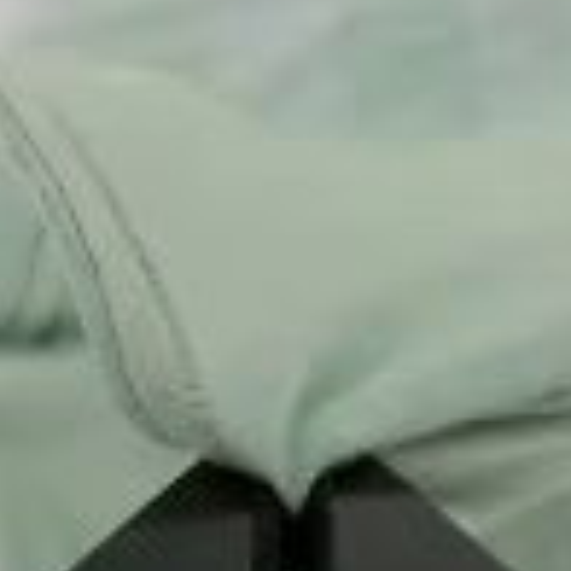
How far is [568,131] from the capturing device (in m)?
0.43

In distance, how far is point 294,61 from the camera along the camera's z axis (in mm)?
402

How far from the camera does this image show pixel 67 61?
0.38 meters

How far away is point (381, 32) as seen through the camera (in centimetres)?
40.8

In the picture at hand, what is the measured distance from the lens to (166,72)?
15.43 inches

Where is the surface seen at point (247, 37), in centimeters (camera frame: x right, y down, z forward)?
(-1.1, -7.1, 39.8)

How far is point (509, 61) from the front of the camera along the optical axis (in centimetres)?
42.0

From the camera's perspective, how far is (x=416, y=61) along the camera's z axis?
41.2 cm

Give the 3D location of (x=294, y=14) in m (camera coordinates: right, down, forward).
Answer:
(0.003, -0.078, 0.401)

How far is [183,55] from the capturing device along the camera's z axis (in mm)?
393

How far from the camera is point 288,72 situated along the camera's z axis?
1.318 ft
